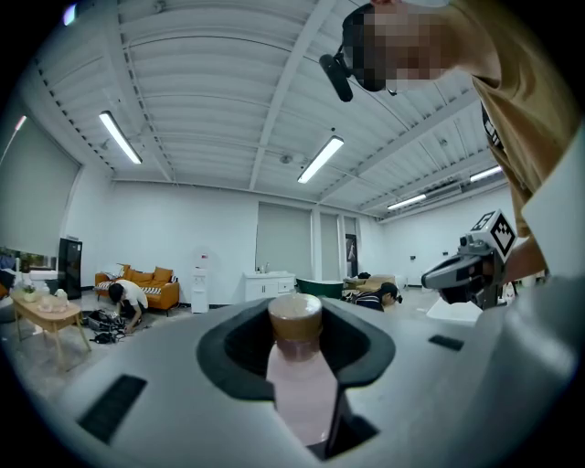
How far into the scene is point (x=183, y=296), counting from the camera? 2.19 m.
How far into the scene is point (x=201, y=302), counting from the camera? 2.08 m.
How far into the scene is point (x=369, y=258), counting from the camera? 4.29 m.
